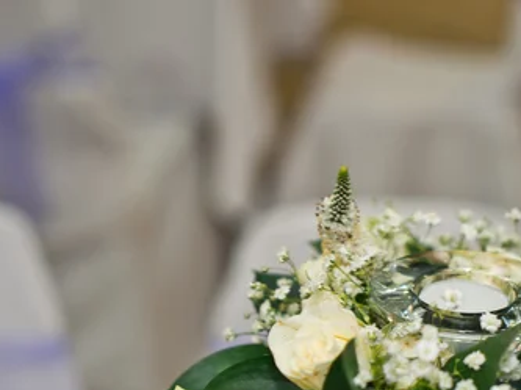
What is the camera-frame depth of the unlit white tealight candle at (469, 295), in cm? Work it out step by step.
Opposite edges: (419, 293), (509, 304)
True size parallel to the image plane ≈ 3.7 cm
Size in the image = sqrt((509 - 419)^2 + (304 - 293)^2) = 91 px
Focal length ≈ 2290 px
Distance = focal length * true size / size in the image = 2290 * 3.7 / 91 = 93.1 cm
